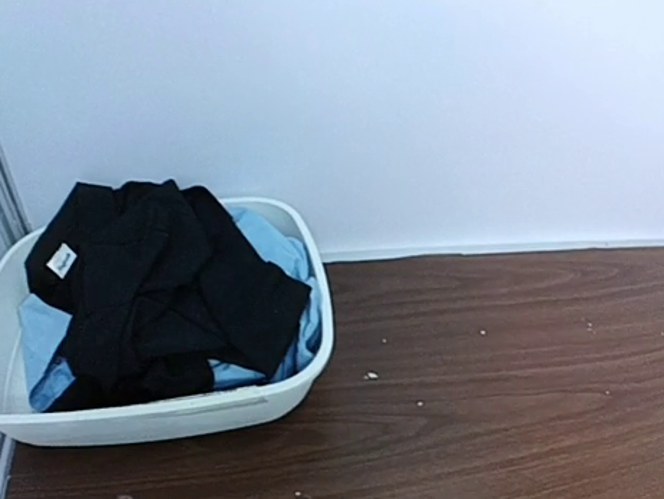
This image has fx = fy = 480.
[request] Please tell me the depth of the white plastic tub at pixel <139, 419> as seen from the camera.
Options: 21 in | 13 in
[reply] 13 in
[request] Is point <39, 78> in excess of 10 in from the lens?
Options: No | Yes
[reply] Yes
[request] If I'm looking through this camera, how far away is point <377, 357>?
Options: 2 in | 19 in | 9 in | 4 in
[reply] 19 in
